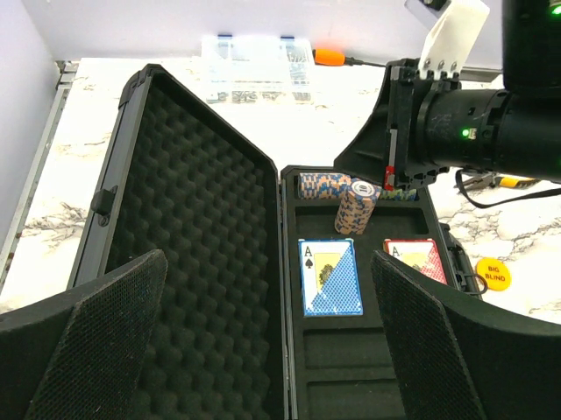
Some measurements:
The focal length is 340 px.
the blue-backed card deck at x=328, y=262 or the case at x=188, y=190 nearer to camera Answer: the case
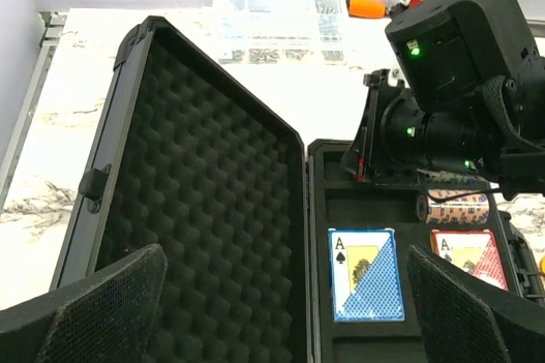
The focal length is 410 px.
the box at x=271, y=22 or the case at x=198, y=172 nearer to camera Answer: the case
